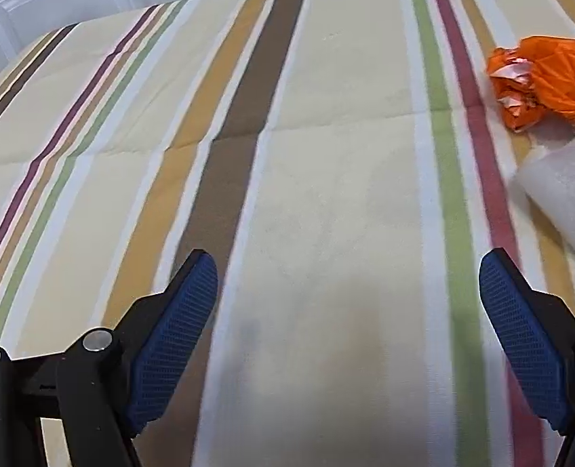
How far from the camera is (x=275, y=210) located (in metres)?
0.20

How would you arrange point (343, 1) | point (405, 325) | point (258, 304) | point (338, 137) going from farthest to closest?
point (343, 1) → point (338, 137) → point (258, 304) → point (405, 325)

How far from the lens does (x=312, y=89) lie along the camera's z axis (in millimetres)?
250

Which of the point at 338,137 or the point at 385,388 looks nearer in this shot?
the point at 385,388

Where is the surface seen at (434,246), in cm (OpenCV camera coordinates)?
(6.2, 0.7, 17.1)

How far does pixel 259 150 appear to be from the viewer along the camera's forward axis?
0.754ft

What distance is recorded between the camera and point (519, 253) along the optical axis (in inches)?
6.16

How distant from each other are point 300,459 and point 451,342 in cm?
7.1

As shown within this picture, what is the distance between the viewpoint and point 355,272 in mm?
174

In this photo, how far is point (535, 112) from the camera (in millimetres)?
173

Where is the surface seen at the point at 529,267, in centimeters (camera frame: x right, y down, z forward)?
(9.8, 1.8, 15.2)

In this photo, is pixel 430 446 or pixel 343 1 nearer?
pixel 430 446

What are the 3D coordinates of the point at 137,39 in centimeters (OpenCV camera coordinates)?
(-15.4, -18.1, 36.2)

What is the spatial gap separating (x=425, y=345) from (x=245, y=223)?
0.10 metres

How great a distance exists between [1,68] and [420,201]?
68.2 cm

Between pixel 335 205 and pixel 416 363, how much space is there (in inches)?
3.31

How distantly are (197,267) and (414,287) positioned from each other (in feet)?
0.30

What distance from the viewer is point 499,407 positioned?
0.420 feet

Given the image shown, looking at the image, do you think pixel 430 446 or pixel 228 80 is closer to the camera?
pixel 430 446

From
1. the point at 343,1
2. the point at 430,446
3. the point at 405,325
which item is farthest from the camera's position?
the point at 343,1

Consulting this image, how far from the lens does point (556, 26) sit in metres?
0.23

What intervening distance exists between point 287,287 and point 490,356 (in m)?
0.09

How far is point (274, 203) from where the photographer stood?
0.21 meters
